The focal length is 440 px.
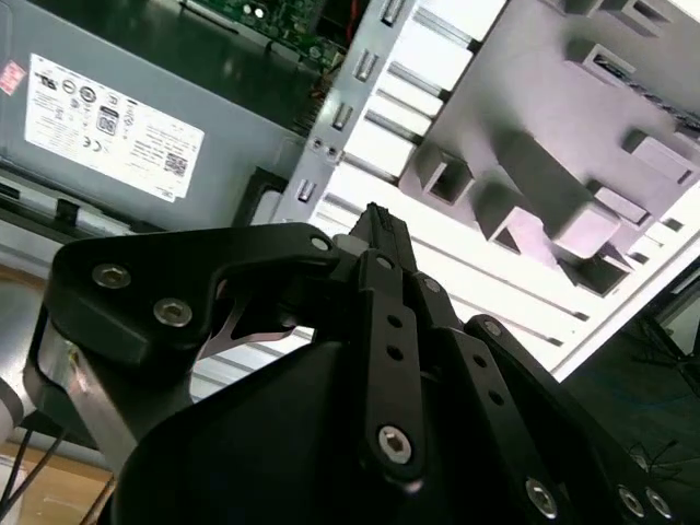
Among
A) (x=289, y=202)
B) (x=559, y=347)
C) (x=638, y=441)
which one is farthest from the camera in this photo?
(x=638, y=441)

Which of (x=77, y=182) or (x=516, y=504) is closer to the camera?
(x=516, y=504)

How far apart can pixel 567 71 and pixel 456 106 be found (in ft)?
0.27

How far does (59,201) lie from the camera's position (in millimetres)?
211

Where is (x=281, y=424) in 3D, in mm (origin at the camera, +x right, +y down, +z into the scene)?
(-11, 26, 68)

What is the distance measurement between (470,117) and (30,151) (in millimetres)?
287

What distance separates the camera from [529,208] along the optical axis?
350mm

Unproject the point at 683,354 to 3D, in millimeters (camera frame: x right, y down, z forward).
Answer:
(885, 255, 1133)

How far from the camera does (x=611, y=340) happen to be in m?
1.49

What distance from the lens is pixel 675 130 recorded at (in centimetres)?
33.4

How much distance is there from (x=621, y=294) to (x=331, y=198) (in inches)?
11.89

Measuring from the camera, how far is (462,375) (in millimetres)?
90

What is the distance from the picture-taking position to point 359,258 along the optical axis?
125mm

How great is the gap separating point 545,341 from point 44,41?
47.6cm

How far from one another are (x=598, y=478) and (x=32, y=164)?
0.26m

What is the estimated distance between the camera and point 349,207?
387mm

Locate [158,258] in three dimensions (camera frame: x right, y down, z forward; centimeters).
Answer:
(-3.8, 0.0, 8.6)

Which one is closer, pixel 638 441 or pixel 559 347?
pixel 559 347

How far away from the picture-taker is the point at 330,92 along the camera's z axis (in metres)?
0.18

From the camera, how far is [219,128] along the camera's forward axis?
7.81 inches

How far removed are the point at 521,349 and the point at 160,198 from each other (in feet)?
0.60

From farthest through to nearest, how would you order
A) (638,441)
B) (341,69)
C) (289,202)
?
(638,441) → (289,202) → (341,69)

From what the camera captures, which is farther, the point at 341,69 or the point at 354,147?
the point at 354,147
